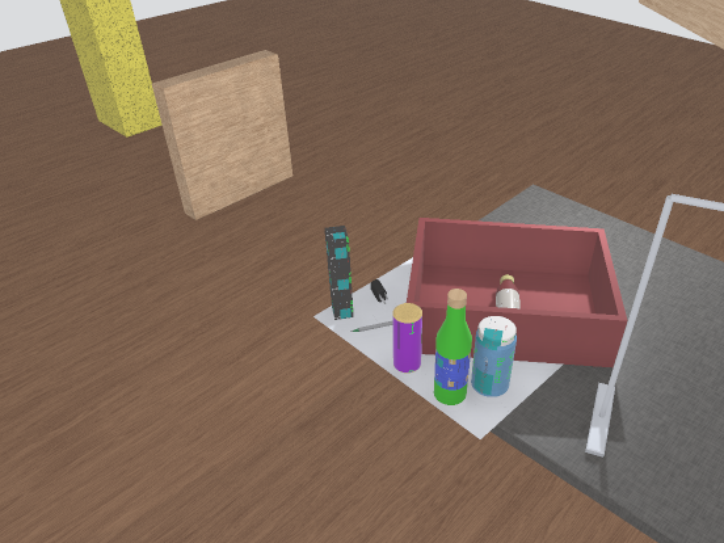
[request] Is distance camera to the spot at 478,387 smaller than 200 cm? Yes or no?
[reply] yes
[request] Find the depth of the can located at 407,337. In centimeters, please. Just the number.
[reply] 111.0
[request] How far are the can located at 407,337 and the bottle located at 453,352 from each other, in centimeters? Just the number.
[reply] 11.3
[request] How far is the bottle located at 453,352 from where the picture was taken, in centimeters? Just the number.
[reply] 102.2
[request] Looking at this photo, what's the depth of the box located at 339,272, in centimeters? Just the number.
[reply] 122.7
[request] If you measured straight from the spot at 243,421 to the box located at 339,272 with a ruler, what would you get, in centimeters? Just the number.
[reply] 93.4
